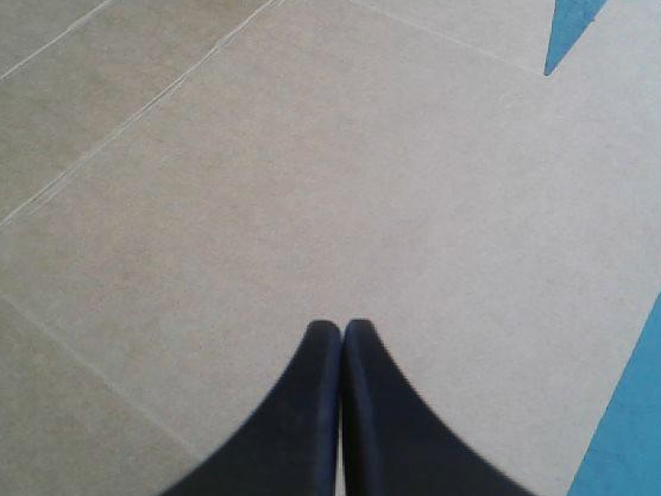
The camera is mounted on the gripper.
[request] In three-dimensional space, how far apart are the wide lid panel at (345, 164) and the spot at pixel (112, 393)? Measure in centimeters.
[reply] approx. 16 centimeters
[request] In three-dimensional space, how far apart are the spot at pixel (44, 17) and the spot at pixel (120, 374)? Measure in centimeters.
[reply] approx. 26 centimeters
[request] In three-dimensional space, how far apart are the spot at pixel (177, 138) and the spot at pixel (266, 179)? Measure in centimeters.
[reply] approx. 6 centimeters
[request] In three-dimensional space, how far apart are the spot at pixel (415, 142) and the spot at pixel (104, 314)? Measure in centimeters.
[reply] approx. 18 centimeters
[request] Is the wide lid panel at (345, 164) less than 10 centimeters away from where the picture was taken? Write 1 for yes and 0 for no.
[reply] 0
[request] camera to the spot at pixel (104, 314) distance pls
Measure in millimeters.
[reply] approx. 271 millimeters
